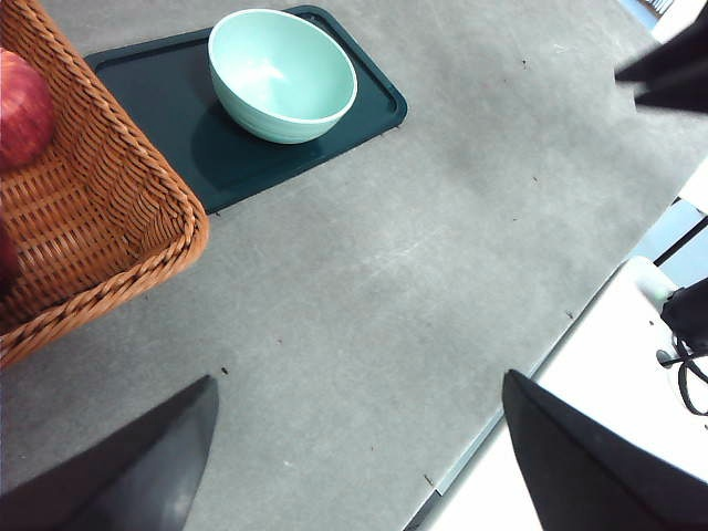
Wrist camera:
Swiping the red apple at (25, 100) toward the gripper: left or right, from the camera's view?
Right.
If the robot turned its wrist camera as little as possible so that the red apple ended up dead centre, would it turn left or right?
Left.
